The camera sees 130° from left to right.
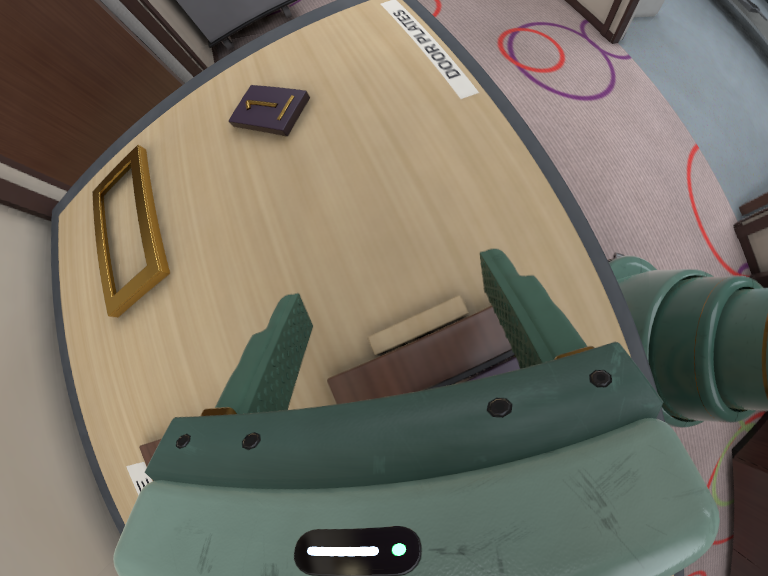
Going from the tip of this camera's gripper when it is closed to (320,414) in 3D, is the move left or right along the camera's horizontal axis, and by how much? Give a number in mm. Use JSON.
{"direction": "left", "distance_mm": 17}

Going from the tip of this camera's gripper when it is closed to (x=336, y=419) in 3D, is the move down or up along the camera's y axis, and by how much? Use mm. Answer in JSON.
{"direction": "down", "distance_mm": 25}

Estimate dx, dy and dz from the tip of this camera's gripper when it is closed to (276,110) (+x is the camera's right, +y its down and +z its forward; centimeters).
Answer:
(-8.7, -13.9, 7.5)

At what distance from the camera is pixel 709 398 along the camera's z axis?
0.32 meters

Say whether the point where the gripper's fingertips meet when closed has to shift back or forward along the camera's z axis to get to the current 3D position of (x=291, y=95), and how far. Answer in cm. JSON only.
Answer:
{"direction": "forward", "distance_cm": 7.3}

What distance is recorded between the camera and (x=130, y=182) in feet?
0.85

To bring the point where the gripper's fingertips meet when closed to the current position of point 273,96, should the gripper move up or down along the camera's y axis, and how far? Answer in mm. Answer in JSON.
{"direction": "up", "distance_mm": 155}

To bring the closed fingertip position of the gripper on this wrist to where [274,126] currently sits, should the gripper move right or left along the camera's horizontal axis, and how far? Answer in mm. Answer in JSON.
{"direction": "left", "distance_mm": 86}

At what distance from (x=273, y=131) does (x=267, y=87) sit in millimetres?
47

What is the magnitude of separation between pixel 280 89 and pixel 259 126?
37 millimetres

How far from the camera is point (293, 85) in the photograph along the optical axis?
0.24 m

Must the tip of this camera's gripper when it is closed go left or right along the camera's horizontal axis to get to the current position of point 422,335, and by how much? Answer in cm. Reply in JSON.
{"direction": "right", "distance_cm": 1.9}

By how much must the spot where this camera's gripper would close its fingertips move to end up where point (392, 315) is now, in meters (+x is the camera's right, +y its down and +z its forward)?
(0.002, 0.015, 0.050)

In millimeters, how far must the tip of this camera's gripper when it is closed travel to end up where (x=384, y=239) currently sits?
66

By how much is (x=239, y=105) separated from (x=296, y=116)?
0.189 ft

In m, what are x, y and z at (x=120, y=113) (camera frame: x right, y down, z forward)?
(-1.151, -0.762, 1.015)

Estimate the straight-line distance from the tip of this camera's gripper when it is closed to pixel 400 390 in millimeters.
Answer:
65

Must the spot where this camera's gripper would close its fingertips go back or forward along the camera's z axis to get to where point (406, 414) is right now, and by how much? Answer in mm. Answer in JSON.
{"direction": "back", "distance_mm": 92}

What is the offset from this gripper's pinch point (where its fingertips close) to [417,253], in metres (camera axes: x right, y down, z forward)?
(0.017, -0.023, 0.053)

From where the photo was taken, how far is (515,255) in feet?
0.64
